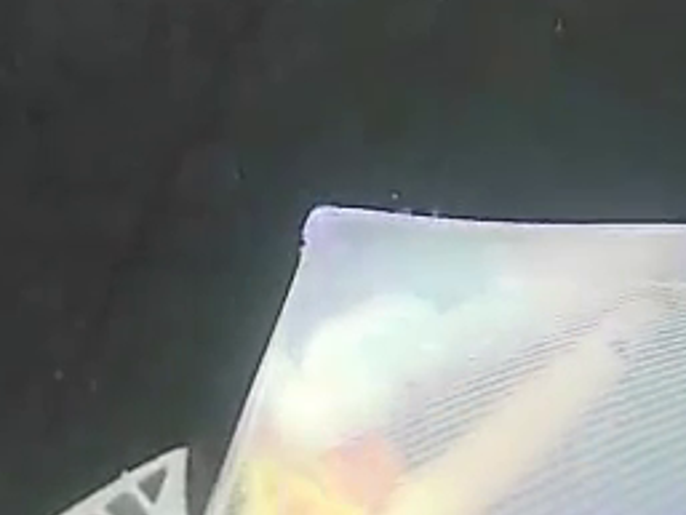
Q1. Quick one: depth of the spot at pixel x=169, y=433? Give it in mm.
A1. ~220 mm.

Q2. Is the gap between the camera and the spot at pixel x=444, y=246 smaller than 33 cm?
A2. Yes.

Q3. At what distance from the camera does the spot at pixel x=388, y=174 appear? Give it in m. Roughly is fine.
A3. ~0.23 m.

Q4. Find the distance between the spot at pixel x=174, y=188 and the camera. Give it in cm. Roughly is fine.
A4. ~22 cm.

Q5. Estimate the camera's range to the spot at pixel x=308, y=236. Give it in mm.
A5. ~223 mm.

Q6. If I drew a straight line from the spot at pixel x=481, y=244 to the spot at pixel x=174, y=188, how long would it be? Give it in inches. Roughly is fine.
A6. ~2 in.

